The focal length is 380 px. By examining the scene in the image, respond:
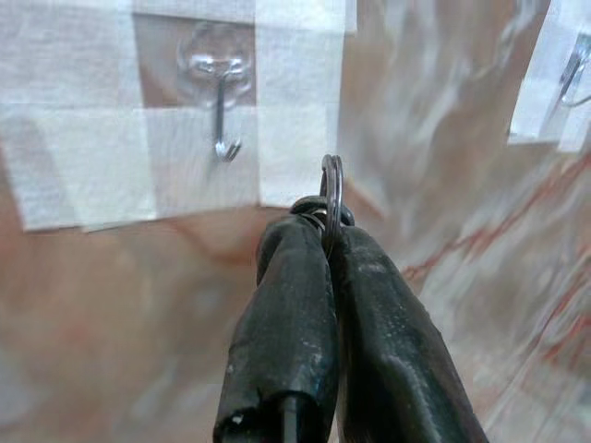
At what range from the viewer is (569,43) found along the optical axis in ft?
0.669

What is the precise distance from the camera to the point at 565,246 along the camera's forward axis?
0.342 metres

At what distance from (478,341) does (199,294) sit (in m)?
0.275

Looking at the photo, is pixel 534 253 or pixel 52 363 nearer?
pixel 52 363

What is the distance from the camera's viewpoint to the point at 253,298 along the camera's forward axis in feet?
0.212

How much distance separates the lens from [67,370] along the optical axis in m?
0.126

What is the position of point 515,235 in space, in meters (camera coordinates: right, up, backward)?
(0.164, -0.015, -0.270)

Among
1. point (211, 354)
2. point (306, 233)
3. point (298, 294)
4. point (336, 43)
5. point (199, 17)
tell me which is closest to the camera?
point (298, 294)

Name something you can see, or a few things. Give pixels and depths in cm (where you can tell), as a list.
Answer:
- ring (331, 188)
- hook (219, 117): 12.0 cm

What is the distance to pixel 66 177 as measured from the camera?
105mm

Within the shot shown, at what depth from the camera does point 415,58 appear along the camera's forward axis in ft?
0.495

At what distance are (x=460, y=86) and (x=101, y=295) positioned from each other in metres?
0.173

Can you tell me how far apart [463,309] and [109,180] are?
0.254m

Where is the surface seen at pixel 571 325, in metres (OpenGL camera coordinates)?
(0.355, -0.140, -0.465)

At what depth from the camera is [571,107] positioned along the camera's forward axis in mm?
235

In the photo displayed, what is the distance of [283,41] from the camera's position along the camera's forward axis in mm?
122

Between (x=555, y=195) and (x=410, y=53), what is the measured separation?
0.209 m

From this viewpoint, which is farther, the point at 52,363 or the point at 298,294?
the point at 52,363
